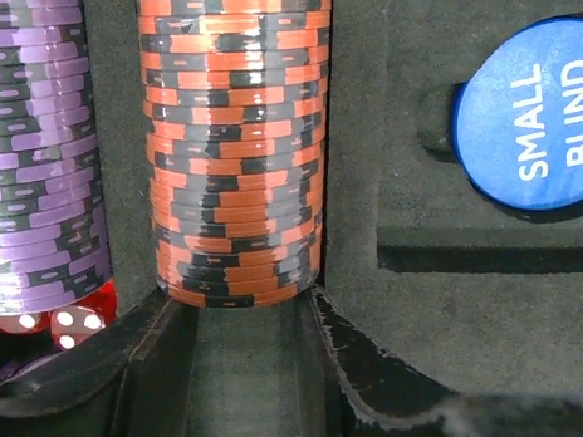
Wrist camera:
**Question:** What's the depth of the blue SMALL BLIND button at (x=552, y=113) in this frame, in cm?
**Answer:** The blue SMALL BLIND button at (x=552, y=113) sits about 13.4 cm away.

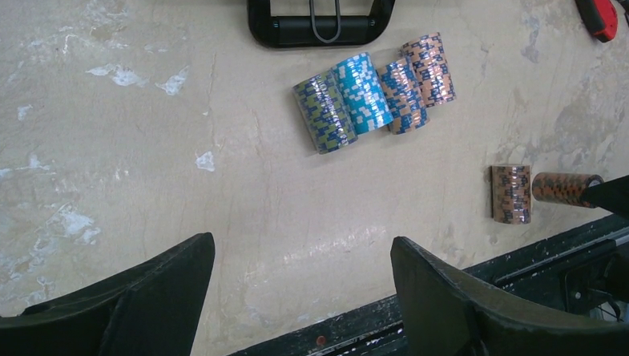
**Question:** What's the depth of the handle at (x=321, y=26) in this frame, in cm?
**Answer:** The handle at (x=321, y=26) sits about 31.0 cm away.

